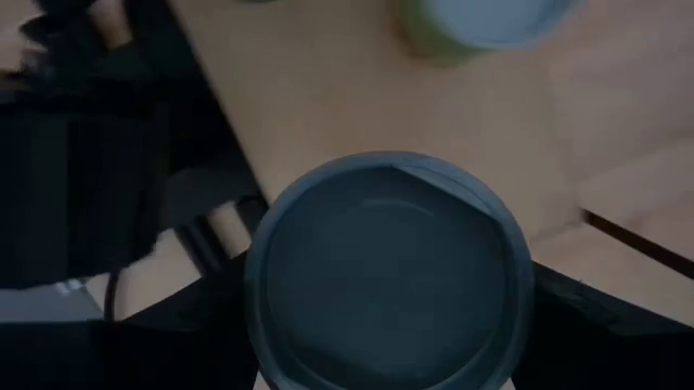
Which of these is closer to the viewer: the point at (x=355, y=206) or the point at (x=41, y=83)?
Closer: the point at (x=355, y=206)
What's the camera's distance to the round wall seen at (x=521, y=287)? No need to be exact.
It's roughly 0.08 m from the lens.
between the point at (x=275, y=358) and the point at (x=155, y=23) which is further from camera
Farther: the point at (x=155, y=23)
